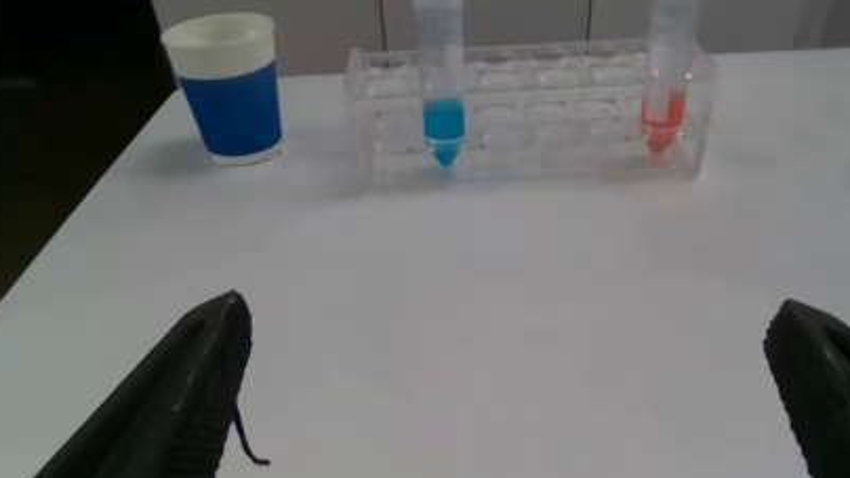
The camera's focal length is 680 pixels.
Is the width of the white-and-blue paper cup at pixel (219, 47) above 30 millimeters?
yes
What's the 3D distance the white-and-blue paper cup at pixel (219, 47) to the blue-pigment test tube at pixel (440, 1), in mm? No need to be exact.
roughly 153 millimeters
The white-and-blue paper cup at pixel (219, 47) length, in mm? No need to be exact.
It's about 105 millimeters long.
